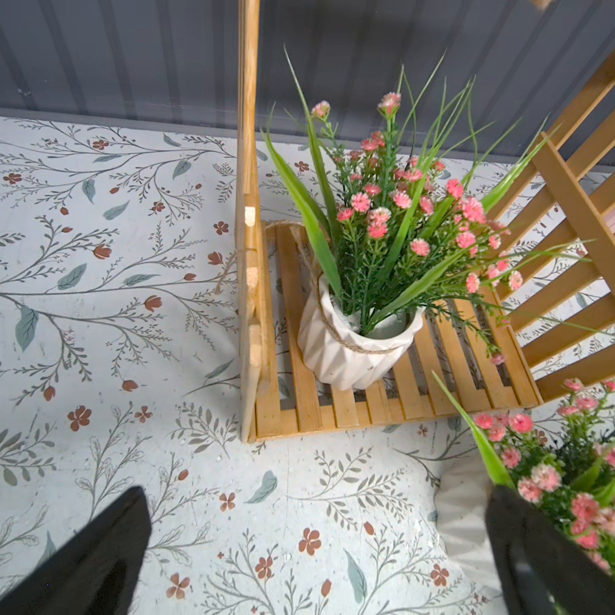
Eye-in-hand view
The side-to-side move that centers the gripper on the slatted wooden rack seen at <488, 387> is 167 millimetres right.
To be level with the slatted wooden rack seen at <488, 387>, the gripper must still advance 202 millimetres.
